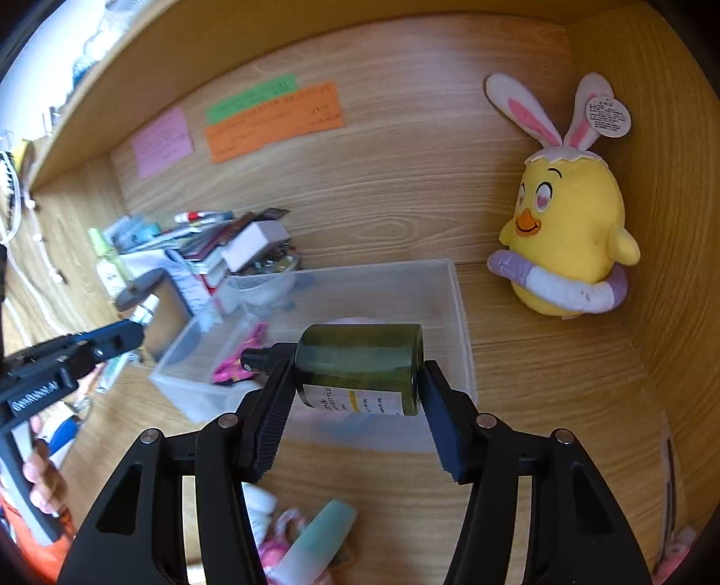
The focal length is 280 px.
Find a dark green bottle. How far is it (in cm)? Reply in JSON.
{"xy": [348, 368], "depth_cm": 10.5}
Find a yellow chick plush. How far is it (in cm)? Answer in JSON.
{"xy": [566, 236], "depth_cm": 18.6}
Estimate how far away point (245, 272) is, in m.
0.361
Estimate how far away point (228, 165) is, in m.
0.349
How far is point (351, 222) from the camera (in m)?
0.376
